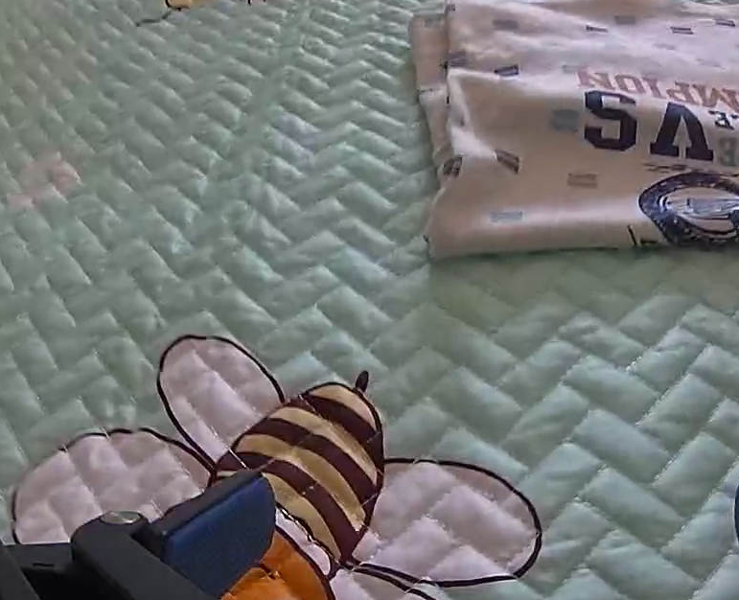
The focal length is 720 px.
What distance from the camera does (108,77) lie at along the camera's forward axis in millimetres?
431

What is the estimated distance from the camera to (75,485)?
22.3cm

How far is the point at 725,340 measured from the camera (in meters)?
0.224

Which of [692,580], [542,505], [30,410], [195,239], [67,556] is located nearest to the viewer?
[67,556]

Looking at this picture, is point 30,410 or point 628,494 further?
point 30,410

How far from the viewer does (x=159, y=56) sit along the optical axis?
0.440 metres

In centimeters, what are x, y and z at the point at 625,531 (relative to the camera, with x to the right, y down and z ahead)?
(7.0, 6.5, 18.5)

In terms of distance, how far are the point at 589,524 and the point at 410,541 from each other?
5.1 cm

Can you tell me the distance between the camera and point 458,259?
27.3 cm

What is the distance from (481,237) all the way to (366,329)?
0.056 m

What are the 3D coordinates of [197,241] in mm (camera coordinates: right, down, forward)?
(-74, -25, 302)

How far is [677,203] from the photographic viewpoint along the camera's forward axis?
26.6 centimetres

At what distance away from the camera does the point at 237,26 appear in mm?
456

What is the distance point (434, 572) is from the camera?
188mm

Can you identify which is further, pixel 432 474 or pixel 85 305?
pixel 85 305

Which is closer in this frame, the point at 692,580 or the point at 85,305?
the point at 692,580

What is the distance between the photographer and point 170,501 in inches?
8.41

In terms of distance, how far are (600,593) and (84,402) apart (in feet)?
0.611

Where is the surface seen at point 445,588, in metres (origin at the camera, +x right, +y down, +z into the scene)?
(0.018, 0.078, 0.183)

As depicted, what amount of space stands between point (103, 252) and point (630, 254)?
22.3cm

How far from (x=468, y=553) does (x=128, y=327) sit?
158mm

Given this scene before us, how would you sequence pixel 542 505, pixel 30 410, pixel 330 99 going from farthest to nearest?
1. pixel 330 99
2. pixel 30 410
3. pixel 542 505

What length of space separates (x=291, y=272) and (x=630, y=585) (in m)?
0.171
